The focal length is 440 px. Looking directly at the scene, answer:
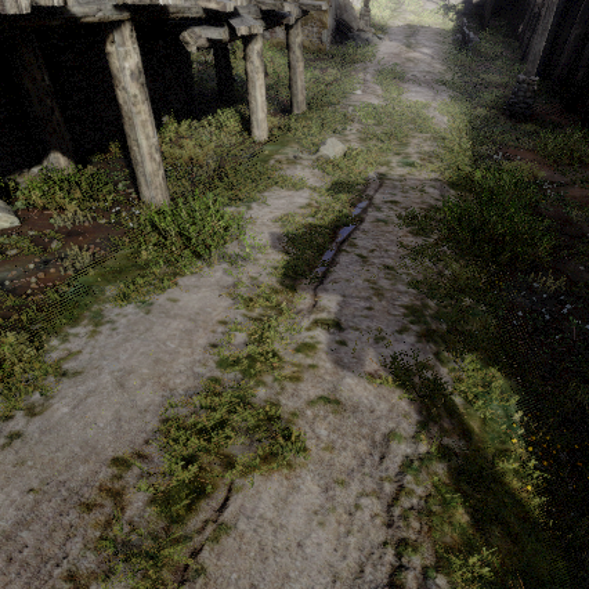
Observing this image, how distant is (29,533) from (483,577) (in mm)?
2877

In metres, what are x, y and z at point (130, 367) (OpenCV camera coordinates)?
(-1.43, 0.65, 4.18)

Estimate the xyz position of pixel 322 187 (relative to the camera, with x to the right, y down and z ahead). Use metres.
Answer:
(0.56, -1.96, 8.12)

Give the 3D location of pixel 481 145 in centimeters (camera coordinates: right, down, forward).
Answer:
(505, -399, 1133)

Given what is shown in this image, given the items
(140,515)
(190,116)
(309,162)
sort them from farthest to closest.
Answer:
(190,116), (309,162), (140,515)

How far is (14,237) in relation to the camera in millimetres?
6447

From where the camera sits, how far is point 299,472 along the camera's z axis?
333cm

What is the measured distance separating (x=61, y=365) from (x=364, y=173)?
6.29m

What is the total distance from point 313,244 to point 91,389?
11.2ft

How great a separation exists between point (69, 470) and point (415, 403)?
2710 millimetres

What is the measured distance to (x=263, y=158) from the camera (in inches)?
369

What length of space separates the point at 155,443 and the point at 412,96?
14865 millimetres

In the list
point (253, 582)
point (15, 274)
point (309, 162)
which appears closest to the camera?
point (253, 582)

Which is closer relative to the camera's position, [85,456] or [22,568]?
[22,568]

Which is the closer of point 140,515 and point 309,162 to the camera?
point 140,515

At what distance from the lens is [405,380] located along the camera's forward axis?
13.4 feet

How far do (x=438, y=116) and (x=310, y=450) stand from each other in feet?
40.7

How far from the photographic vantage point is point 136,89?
658cm

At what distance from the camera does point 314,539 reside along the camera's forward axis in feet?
9.52

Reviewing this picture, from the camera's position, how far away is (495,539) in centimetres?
296

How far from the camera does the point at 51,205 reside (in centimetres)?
719

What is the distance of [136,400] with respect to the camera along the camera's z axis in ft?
12.7
